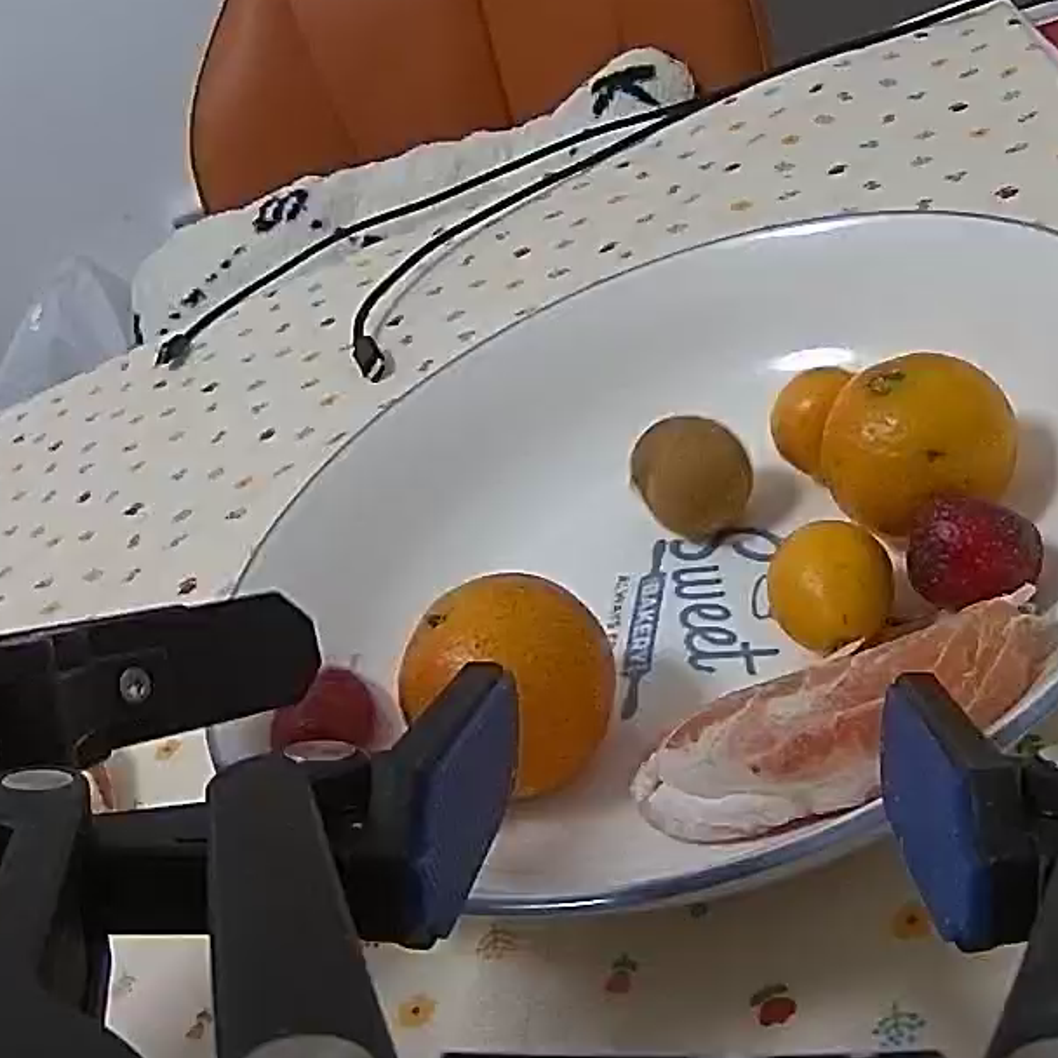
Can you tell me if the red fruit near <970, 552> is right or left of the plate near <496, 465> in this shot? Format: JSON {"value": "right"}
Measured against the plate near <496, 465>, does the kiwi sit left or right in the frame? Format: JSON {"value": "right"}
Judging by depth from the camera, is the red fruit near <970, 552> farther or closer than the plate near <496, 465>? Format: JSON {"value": "closer"}
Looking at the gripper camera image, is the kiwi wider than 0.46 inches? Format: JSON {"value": true}
